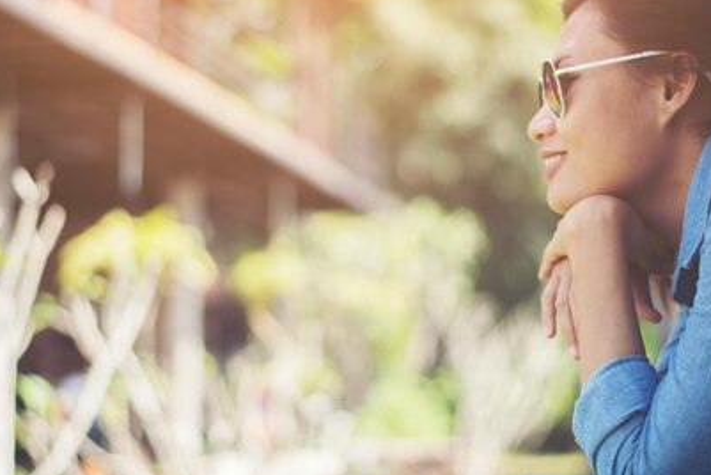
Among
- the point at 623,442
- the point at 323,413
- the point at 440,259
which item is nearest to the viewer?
the point at 623,442

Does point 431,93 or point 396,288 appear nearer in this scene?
point 396,288

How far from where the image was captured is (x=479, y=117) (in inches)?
873

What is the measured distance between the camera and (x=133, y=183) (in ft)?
34.3

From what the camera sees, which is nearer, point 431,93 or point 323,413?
point 323,413

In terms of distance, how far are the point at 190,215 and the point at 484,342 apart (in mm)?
4072

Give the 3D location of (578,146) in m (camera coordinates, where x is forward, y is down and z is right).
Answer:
(1.56, -0.11, 0.27)

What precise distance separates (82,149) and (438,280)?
519cm

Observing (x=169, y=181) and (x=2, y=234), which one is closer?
(x=2, y=234)

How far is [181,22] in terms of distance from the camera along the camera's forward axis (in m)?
14.0

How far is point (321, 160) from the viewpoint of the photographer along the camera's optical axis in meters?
17.3

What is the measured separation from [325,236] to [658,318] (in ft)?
50.9

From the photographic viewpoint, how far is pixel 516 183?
72.7 ft

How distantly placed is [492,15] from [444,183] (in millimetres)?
3080

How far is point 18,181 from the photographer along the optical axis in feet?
14.2

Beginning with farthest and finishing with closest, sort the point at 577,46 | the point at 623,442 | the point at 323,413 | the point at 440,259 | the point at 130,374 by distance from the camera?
the point at 440,259 > the point at 323,413 > the point at 130,374 > the point at 577,46 > the point at 623,442

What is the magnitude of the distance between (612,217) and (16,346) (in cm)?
288

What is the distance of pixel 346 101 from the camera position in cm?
2174

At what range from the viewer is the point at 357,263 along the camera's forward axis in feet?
53.2

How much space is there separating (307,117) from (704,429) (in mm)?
15868

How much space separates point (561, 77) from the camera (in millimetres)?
1600

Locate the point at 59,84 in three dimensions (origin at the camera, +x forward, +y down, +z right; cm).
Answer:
(983, -119, -229)

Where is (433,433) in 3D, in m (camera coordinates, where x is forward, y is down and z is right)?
(12.76, 1.94, 0.77)
